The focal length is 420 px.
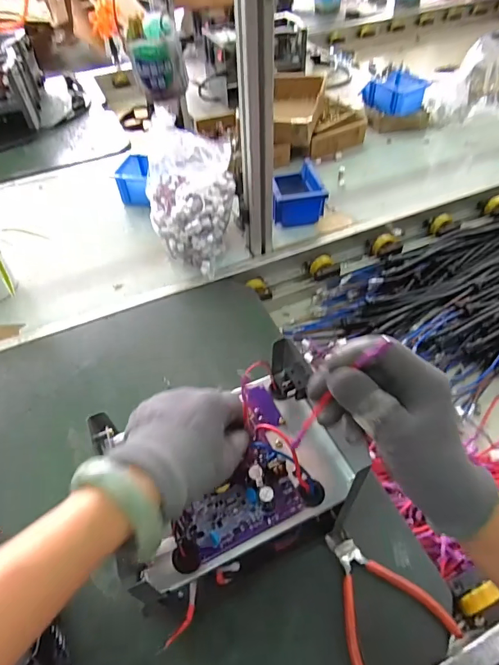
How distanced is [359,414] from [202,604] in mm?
308

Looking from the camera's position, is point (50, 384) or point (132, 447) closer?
point (132, 447)

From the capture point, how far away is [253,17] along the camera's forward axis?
1.714 feet

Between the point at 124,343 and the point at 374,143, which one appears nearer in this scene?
the point at 124,343

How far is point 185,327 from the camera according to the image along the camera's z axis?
0.712 metres

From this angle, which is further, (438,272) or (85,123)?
(85,123)

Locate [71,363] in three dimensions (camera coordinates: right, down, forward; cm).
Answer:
(-27.6, 4.8, 65.7)

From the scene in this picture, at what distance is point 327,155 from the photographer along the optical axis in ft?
3.331

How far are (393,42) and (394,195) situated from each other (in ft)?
3.978

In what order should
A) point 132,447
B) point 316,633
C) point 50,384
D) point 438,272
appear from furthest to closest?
point 438,272 > point 50,384 > point 316,633 > point 132,447

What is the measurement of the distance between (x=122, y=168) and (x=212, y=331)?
47.0 centimetres

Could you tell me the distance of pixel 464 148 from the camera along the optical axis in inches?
40.96

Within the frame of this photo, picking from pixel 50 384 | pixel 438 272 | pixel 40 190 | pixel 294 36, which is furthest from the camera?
pixel 294 36

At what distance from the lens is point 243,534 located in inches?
14.18

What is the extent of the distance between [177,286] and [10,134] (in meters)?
0.801

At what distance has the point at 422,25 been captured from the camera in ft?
5.831

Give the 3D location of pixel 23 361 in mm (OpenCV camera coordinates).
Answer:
(-356, 46, 666)

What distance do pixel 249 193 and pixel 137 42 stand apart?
285 millimetres

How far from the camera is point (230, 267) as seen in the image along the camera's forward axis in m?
0.783

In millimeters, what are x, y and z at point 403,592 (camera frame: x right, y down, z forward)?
(162, 273, 444)

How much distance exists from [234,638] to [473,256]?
78.2 cm

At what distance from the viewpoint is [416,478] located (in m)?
0.288

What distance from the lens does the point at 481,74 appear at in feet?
3.476
